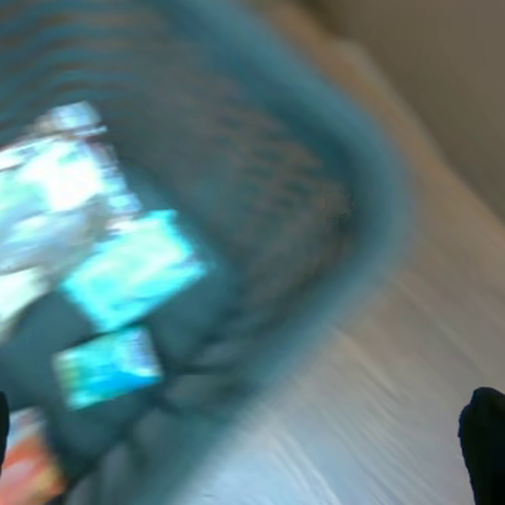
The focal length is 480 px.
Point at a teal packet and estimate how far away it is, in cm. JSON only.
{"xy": [104, 369], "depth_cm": 41.3}
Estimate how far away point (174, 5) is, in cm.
28.5
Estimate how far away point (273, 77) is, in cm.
26.8
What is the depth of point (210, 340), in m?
0.461
